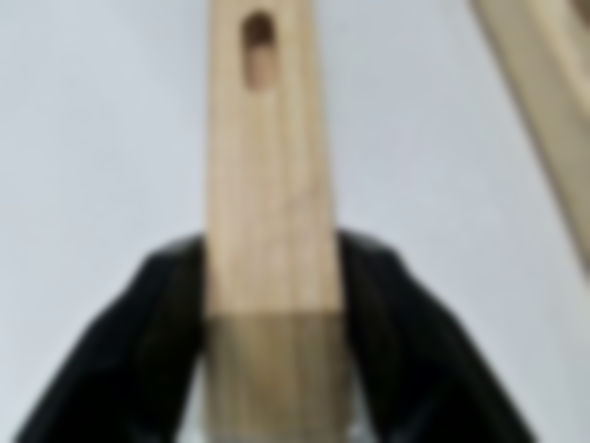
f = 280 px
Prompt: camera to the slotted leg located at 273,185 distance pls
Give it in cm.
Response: Approx. 8.7 cm.

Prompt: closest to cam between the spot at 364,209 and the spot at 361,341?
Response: The spot at 361,341.

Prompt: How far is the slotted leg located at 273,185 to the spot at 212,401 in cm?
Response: Approx. 6.2 cm.

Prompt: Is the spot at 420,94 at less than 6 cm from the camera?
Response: No.

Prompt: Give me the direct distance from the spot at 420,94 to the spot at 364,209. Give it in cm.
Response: Approx. 5.8 cm.

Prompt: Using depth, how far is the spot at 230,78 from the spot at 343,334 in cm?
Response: Approx. 9.2 cm.

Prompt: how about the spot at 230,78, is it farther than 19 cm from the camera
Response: No.

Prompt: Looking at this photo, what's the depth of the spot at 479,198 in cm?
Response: Approx. 10.8 cm.

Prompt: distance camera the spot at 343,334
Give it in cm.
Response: Approx. 7.5 cm.

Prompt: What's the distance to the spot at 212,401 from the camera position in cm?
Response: Approx. 7.3 cm.

